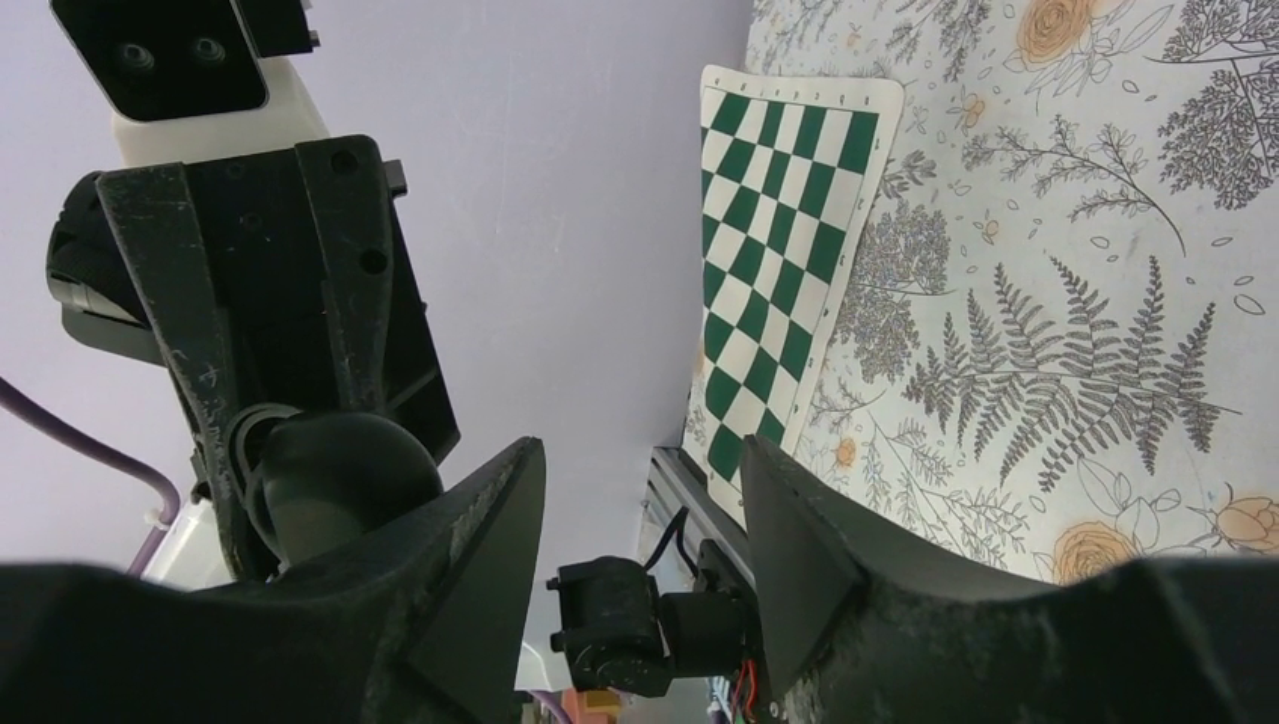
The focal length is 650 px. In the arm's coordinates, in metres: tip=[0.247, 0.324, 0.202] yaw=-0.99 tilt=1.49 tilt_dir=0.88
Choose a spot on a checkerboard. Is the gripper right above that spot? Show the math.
Checkerboard: at (792, 147)
Going straight down, the gripper lands at: (1257, 492)
Error right in the picture ≈ -0.220 m
Error up in the picture ≈ 0.313 m
Picture right, in the arm's axes = (cos(yaw), sin(yaw)) = (cos(-0.99), sin(-0.99)) = (0.549, -0.836)
Picture up, in the arm's axes = (-sin(yaw), cos(yaw)) = (0.836, 0.549)
Move = error right × picture right + error up × picture up = -0.220 × (0.549, -0.836) + 0.313 × (0.836, 0.549) = (0.141, 0.356) m
Goal = tip + move = (0.247, 0.324) + (0.141, 0.356) = (0.388, 0.680) m
Length of the move = √(0.141² + 0.356²) = 0.383 m
Lined up (within 0.02 m)? 0.383 ≥ 0.02, so no
